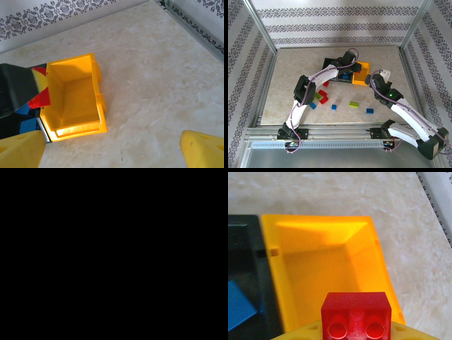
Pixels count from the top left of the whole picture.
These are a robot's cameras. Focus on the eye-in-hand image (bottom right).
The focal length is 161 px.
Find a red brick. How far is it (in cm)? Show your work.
Location: (356, 315)
Opposite edges: (322, 329), (390, 329)
Size in pixels = 390 - 322 = 68 px
True size ≈ 3.0 cm
Depth = focal length × true size / size in pixels = 161 × 3.0 / 68 = 7.1 cm
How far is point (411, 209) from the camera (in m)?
0.374
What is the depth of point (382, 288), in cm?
18.7
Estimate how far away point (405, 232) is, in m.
0.343
